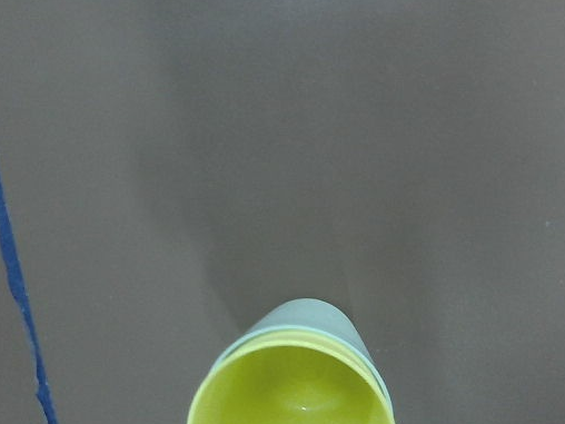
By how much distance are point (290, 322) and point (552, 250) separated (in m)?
0.157

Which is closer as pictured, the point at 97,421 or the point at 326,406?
the point at 326,406

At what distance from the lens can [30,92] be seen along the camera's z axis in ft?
0.975

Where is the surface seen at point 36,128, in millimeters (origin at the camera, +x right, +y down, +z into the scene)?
(-142, -48, 299)

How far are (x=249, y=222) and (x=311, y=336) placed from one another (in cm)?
10.5

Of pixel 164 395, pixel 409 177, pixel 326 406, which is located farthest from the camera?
pixel 164 395

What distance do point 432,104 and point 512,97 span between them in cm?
4.2

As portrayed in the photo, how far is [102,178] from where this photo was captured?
0.298 metres

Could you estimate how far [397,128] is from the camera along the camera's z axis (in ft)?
0.911

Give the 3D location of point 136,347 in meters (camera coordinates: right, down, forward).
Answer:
(-0.086, 0.080, 0.305)

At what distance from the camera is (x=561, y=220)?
0.273 m

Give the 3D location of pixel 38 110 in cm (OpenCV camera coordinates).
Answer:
(-14.0, -5.8, 29.8)

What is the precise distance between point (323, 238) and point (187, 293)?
0.278 ft

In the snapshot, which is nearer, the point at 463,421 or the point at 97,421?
the point at 463,421

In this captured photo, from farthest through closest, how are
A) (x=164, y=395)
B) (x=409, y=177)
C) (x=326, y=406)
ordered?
(x=164, y=395) > (x=409, y=177) > (x=326, y=406)

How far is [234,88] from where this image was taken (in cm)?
28.5

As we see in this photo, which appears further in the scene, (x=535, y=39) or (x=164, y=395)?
(x=164, y=395)

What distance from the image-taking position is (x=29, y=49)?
0.295 metres

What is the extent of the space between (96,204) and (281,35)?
14.3 centimetres

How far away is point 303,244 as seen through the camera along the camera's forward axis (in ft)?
0.949

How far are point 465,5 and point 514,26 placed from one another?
1.11 inches

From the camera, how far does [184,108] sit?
289mm

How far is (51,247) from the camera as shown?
0.305 m
